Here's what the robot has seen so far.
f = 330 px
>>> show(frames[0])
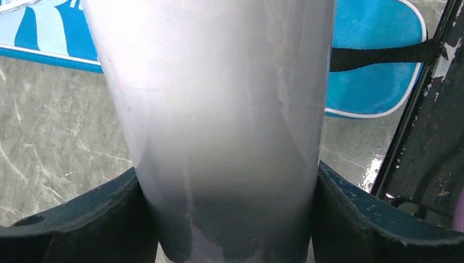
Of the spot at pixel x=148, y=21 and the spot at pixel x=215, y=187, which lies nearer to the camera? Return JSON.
{"value": "spot at pixel x=148, y=21"}
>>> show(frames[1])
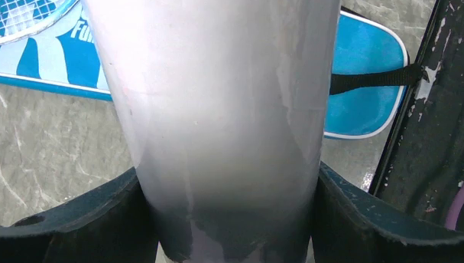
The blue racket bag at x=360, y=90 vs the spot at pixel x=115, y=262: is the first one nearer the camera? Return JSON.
{"value": false}
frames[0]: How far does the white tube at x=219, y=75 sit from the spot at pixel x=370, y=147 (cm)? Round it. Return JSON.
{"value_cm": 24}
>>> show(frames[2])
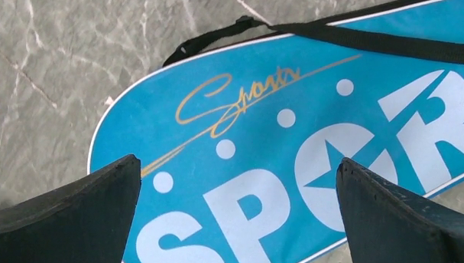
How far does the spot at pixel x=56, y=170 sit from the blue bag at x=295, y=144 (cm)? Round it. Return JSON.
{"value_cm": 28}
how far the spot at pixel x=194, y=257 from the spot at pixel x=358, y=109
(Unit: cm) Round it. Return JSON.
{"value_cm": 22}
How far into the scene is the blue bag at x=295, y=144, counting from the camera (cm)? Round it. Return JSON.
{"value_cm": 32}
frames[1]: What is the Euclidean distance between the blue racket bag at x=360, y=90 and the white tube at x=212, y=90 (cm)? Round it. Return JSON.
{"value_cm": 23}
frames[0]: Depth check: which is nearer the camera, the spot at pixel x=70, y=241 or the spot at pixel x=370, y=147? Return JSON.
{"value": "spot at pixel x=70, y=241"}
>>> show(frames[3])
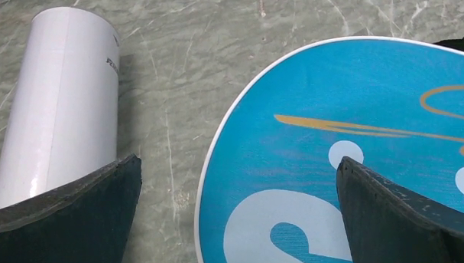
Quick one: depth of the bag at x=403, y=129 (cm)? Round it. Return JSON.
{"value_cm": 20}
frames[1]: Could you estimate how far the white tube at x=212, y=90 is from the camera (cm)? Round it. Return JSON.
{"value_cm": 7}
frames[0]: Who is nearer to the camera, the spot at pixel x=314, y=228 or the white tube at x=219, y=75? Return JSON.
{"value": "white tube at x=219, y=75"}
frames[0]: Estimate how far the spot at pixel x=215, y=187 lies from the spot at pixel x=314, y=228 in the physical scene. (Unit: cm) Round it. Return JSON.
{"value_cm": 6}
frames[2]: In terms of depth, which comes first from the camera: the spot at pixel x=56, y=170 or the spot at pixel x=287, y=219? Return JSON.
{"value": "spot at pixel x=287, y=219"}
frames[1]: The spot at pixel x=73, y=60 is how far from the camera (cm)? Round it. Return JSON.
{"value_cm": 33}
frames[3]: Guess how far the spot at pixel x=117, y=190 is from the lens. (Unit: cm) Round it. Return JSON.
{"value_cm": 12}
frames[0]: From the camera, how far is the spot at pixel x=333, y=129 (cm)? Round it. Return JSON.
{"value_cm": 28}
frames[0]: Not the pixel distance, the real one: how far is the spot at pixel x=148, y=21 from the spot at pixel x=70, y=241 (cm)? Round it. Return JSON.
{"value_cm": 5}
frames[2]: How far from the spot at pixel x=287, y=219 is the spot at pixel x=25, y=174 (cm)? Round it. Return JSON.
{"value_cm": 31}
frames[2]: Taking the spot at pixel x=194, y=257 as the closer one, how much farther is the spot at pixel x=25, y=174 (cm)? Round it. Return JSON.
{"value_cm": 6}
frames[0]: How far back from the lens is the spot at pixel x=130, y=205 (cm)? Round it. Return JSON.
{"value_cm": 10}
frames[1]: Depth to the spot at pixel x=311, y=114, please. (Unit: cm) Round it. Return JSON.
{"value_cm": 8}
